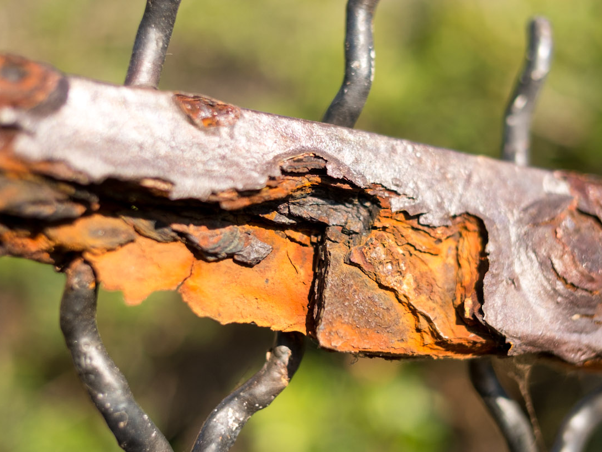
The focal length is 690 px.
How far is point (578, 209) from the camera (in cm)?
7.2
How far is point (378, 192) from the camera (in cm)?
6.2
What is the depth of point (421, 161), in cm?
6.4
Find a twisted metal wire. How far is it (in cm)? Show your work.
Location: (527, 92)
Opposite edges: (511, 160), (544, 18)
Apparent size = √((544 − 511)² + (160 − 18)²) = 146 px
Actual size ≈ 1.8 cm
Distance from the camera = focal length × actual size / apparent size = 690 × 1.8 / 146 = 8.5 cm
